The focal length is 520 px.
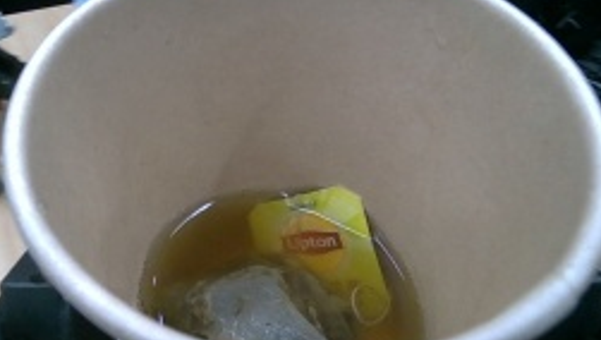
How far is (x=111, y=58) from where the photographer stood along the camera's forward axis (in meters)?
0.077

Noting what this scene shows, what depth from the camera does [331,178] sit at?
0.118 m

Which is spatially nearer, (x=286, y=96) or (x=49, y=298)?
(x=49, y=298)

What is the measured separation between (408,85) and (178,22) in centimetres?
4.0

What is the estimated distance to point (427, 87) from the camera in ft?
0.298

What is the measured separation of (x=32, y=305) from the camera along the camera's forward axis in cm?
6.5

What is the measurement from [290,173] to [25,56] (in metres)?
0.509

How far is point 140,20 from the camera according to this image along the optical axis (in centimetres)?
7.9

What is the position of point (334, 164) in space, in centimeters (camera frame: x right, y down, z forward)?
(0.7, -0.1, 11.5)

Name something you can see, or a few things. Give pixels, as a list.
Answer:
- soaked tea bag (252,312)
- cup (312,195)

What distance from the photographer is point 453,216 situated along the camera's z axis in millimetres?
93

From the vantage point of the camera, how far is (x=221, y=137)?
0.109 metres

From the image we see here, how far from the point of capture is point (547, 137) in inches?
2.83

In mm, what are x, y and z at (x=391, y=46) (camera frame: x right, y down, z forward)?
(15, -21, 91)

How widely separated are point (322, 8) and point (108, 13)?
3.6 centimetres

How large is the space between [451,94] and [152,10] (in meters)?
0.049

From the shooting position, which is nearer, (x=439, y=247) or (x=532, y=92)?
(x=532, y=92)
